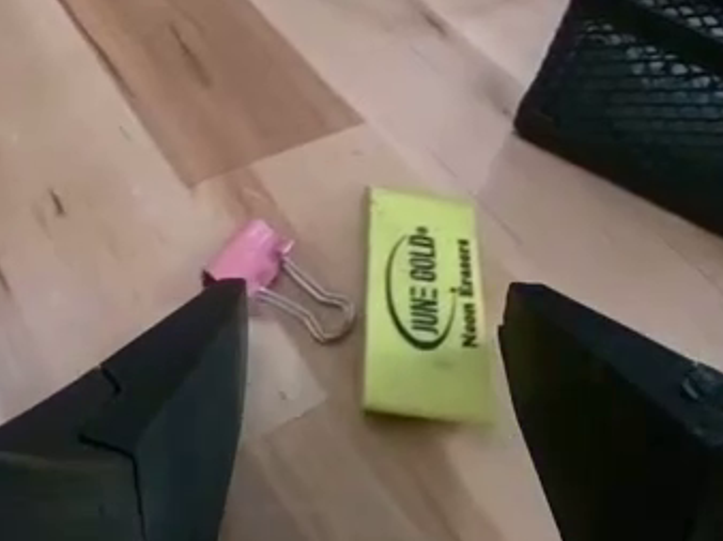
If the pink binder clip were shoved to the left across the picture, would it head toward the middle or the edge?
the edge
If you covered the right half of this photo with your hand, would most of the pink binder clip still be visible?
yes
